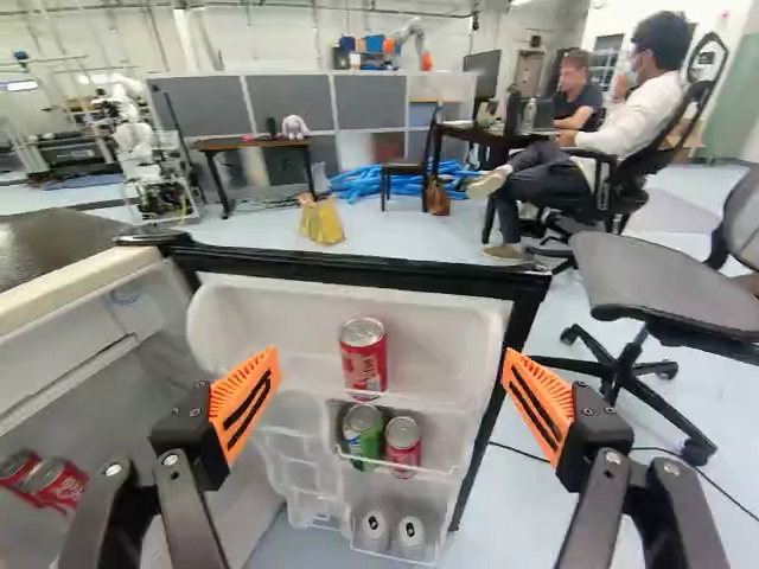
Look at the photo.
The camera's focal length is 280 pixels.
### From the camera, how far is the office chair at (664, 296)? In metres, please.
Somewhere near 0.707 metres.

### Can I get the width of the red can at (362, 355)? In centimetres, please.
5.6 centimetres

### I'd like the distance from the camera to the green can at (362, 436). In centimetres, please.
The camera is 43.3 centimetres from the green can at (362, 436).

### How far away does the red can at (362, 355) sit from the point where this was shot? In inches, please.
Maybe 13.0 inches.

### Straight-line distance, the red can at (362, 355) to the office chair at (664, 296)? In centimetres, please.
Roughly 82.2 centimetres.

